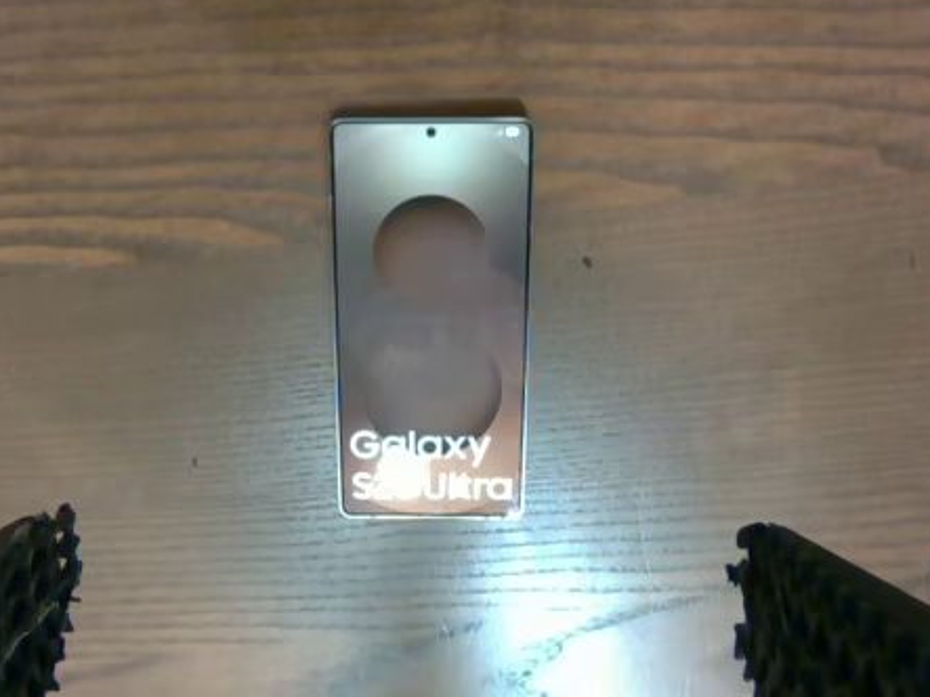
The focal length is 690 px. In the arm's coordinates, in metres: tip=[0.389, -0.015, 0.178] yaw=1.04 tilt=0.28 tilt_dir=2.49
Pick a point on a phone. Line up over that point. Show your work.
Phone: at (429, 320)
Going straight down, the gripper lands at: (404, 324)
Error right in the image ≈ 0.011 m
Error up in the image ≈ 0.002 m
Image right, in the arm's axes = (cos(yaw), sin(yaw)) = (cos(1.04), sin(1.04)) = (0.506, 0.862)
Image up, in the arm's axes = (-sin(yaw), cos(yaw)) = (-0.862, 0.506)
Move = error right · image right + error up · image up = 0.011 · (0.506, 0.862) + 0.002 · (-0.862, 0.506) = (0.004, 0.010) m
Target = tip + move = (0.389, -0.015) + (0.004, 0.010) = (0.393, -0.005) m
Distance to move = √(0.004² + 0.010²) = 0.011 m
Lined up to begin with (within 0.02 m)? 0.011 < 0.02, so yes
